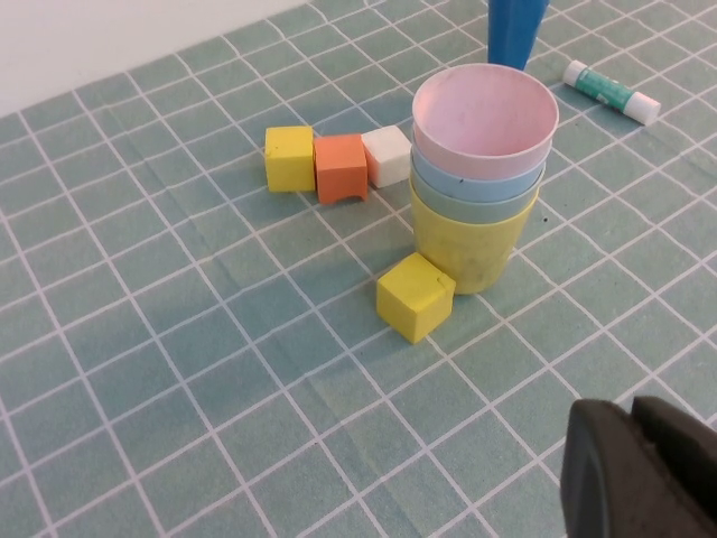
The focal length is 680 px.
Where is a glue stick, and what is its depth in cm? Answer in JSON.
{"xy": [635, 105], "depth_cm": 57.2}
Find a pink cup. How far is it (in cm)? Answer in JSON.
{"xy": [484, 117], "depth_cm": 40.6}
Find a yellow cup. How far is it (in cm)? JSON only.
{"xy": [472, 252], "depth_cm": 41.5}
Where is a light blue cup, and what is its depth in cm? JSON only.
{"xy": [466, 189], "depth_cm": 37.2}
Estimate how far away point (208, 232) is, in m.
0.51
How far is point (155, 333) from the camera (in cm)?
45.4
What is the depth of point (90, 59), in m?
0.62
